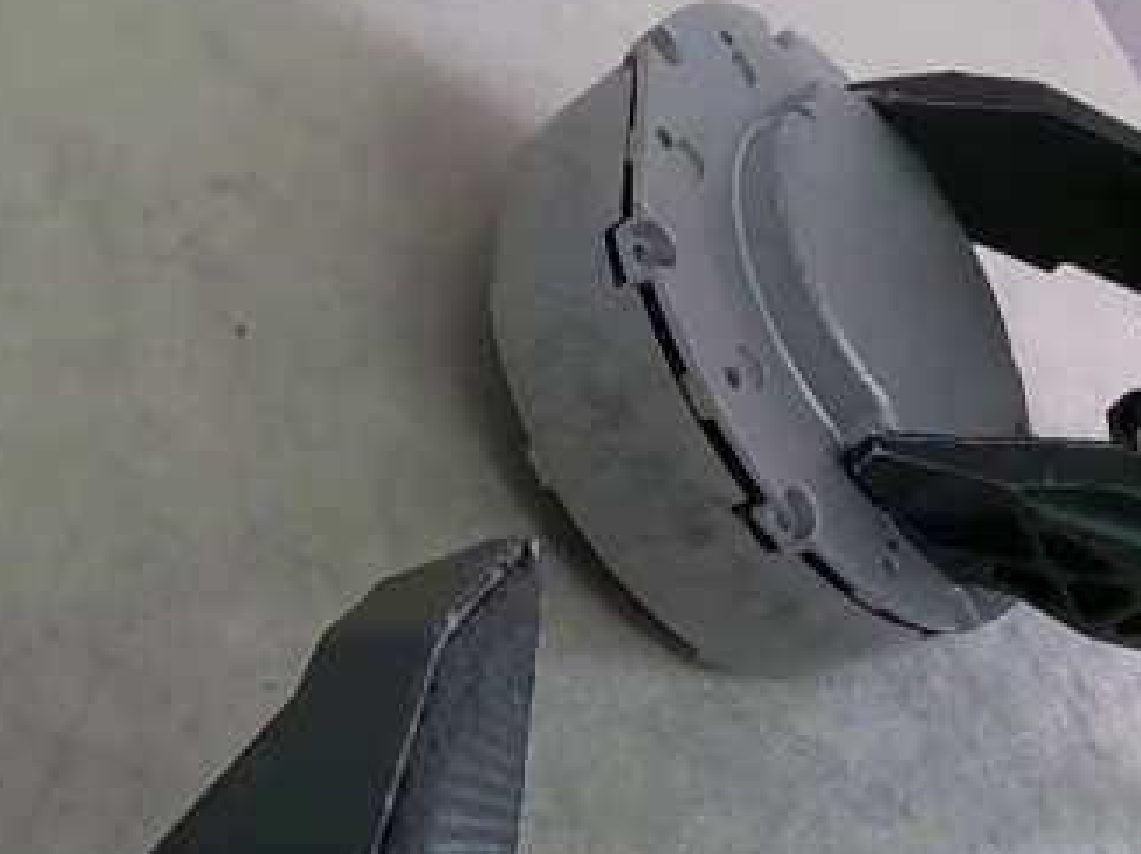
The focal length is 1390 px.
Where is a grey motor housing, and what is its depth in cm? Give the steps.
Pixel: (740, 278)
Edge pixels: (662, 21), (844, 661)
Size in the image = √((844 − 662)² + (661 − 21)²) = 665 px
Real size ≈ 8.7 cm
Distance = focal length × real size ÷ size in the image = 1390 × 8.7 ÷ 665 = 18.2 cm
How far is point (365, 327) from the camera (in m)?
0.169
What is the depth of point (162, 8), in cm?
17.1
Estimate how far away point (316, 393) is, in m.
0.158
